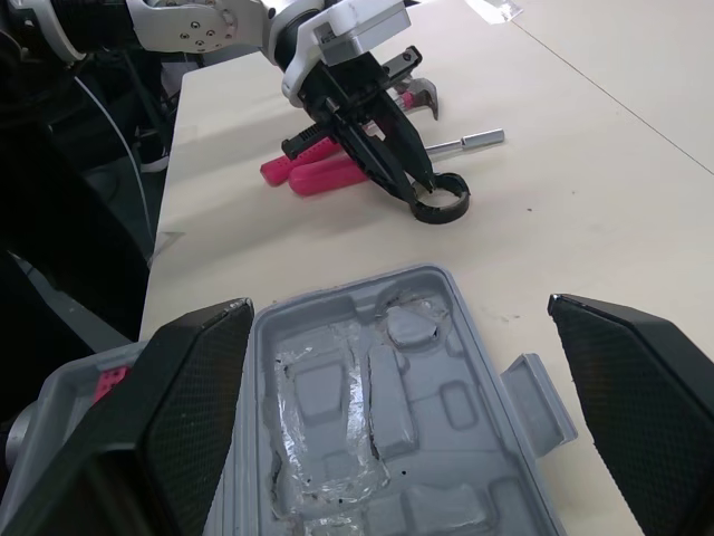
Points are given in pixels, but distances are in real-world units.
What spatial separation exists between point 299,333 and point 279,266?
6.6 cm

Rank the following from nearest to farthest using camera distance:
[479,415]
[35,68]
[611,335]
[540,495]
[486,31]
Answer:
[611,335] < [540,495] < [479,415] < [35,68] < [486,31]

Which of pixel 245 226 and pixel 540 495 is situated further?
pixel 245 226

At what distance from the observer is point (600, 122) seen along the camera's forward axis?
0.345m

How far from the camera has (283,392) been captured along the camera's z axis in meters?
0.233

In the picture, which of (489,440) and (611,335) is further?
(489,440)

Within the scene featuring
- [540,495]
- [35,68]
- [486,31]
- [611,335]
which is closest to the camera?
[611,335]

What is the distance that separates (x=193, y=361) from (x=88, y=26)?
304 millimetres

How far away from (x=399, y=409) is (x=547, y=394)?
2.61 inches

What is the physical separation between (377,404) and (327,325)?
61 millimetres

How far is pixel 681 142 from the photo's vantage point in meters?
0.310

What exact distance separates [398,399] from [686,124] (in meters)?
0.300

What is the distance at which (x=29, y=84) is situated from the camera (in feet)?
0.961

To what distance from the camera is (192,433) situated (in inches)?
2.65

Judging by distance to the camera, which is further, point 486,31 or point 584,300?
point 486,31

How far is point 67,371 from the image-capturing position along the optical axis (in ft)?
0.841

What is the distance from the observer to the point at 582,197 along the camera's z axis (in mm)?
293

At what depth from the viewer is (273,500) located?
19.5cm

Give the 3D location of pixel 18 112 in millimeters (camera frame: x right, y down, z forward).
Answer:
(-237, -107, 302)

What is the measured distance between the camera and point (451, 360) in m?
0.223

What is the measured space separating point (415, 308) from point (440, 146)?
16.1cm

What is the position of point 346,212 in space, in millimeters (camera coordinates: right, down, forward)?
(-10, -40, 330)

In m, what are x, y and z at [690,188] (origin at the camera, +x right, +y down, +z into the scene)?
(0.212, -0.050, 0.280)
